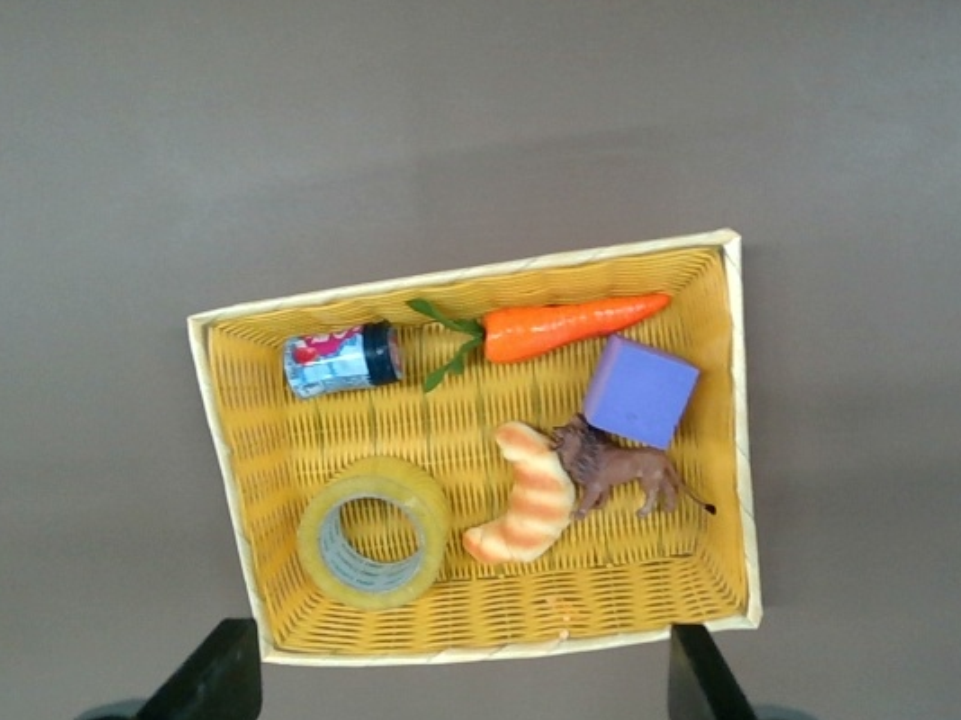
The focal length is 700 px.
Operator: How wide does the yellow basket measure? Round it. Spell it out.
Robot: Thirty-eight centimetres
Operator: How wide does the tape measure? Round it. Spell it out.
Robot: Twelve centimetres
Operator: Please compute the straight-line distance between the tape at (366, 582) and the yellow basket at (623, 576). Round it. Spell it out.
Robot: Twenty-one centimetres
